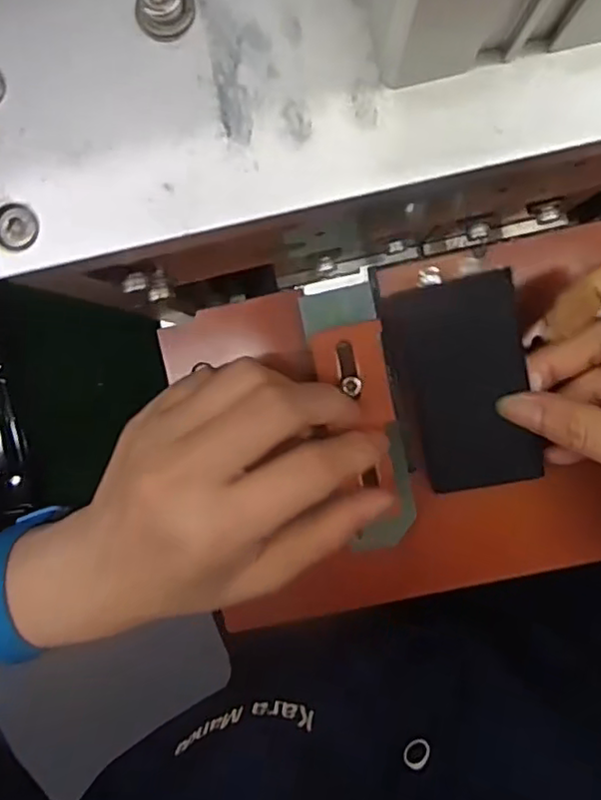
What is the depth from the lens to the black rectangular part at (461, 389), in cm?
25.4
